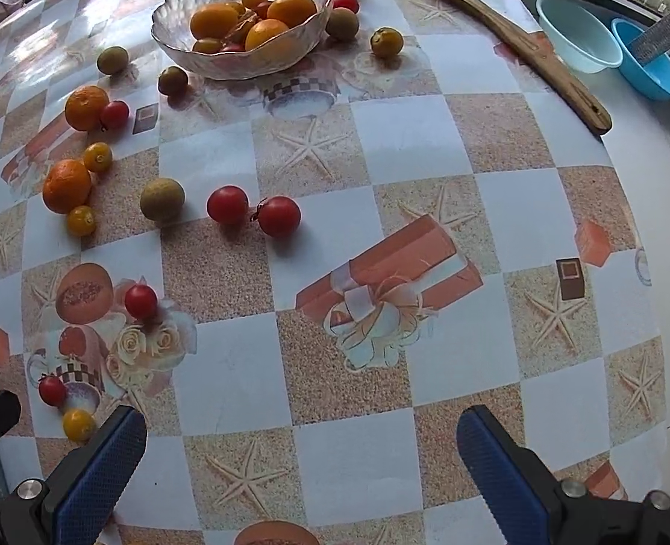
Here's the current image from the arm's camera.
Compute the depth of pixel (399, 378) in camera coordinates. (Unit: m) 0.190 m
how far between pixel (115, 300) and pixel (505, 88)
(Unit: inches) 12.0 in
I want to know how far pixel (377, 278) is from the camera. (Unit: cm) 20.1 cm
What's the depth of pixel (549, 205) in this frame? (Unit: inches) 8.2 in
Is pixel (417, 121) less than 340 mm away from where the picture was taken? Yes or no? yes
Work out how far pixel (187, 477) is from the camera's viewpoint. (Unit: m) 0.178 m
